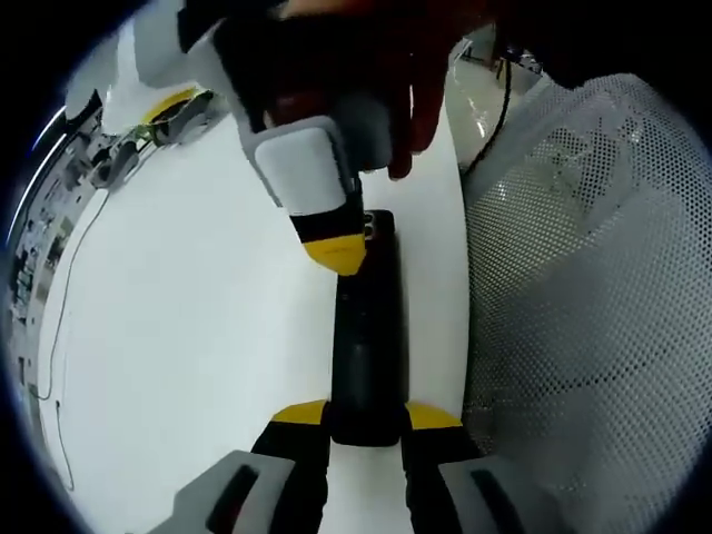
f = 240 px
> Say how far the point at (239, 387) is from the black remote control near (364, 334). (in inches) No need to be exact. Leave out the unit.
3
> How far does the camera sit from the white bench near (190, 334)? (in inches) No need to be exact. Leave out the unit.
5
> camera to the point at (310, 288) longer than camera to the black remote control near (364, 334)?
yes
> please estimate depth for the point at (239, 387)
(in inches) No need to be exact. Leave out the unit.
5
